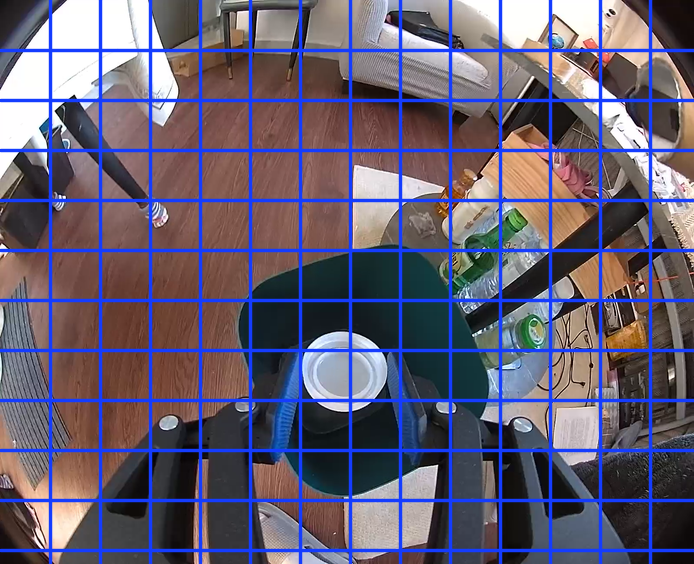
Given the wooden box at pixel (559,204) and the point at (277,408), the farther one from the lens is the wooden box at pixel (559,204).
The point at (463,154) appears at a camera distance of 93.5 cm.
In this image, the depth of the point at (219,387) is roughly 43.9 cm.
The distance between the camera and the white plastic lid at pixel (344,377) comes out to 12.0 cm.
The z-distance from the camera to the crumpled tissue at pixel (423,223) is 51.8 cm.
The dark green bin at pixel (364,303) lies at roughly 41.8 cm from the camera.
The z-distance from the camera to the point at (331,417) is 45.1 cm.
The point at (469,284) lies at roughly 44.7 cm from the camera.
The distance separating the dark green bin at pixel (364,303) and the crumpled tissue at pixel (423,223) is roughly 22.6 cm.
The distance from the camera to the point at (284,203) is 63.6 cm.
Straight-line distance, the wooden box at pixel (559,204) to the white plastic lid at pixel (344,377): 31.6 cm.
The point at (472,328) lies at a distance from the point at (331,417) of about 29.9 cm.
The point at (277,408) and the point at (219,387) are 44.5 cm apart.
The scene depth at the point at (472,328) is 31.6 cm.
